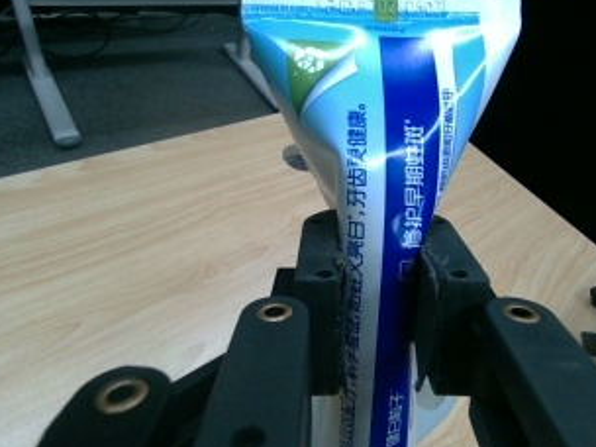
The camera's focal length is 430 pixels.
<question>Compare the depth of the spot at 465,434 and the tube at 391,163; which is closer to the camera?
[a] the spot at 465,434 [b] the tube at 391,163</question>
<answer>[b]</answer>
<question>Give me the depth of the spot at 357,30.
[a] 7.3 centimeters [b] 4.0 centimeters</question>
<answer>[a]</answer>
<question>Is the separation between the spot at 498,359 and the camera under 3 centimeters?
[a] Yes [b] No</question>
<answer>[b]</answer>
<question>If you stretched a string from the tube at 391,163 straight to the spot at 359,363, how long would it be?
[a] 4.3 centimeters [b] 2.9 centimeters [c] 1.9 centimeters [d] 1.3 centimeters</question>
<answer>[a]</answer>
